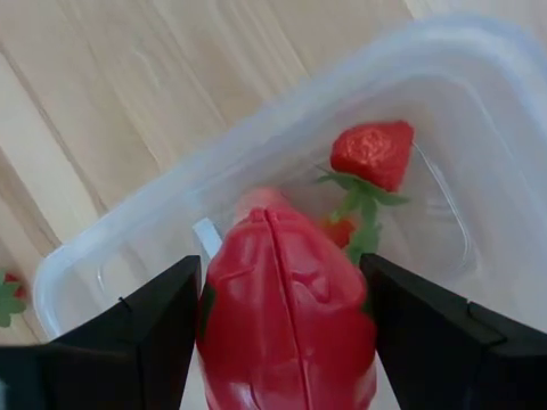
How far away does the small strawberry @ (369, 153) sit from the point where this was shot?
1. 14 cm
2. 7 cm
3. 2 cm
4. 3 cm
Answer: 1
How far away does the spot at pixel (195, 231) sit from the point where this was shot?
1. 43 cm
2. 20 cm
3. 91 cm
4. 192 cm
Answer: 2
How far away does the spot at pixel (342, 278) sit from the point where this was shot?
1. 18 cm
2. 9 cm
Answer: 2
How far away does the spot at pixel (148, 111) sit from the point where this was shot?
1. 19 cm
2. 10 cm
3. 5 cm
4. 2 cm
Answer: 1
How far away does the spot at pixel (188, 350) sit from the point where this was shot?
1. 31 cm
2. 5 cm
3. 9 cm
4. 16 cm
Answer: 3
How far away does the spot at pixel (125, 362) sit from the point where this was shot?
1. 12 cm
2. 5 cm
Answer: 2
which of the spot at pixel (39, 92) and the spot at pixel (258, 104) does the camera see from farther away
1. the spot at pixel (258, 104)
2. the spot at pixel (39, 92)
Answer: 2
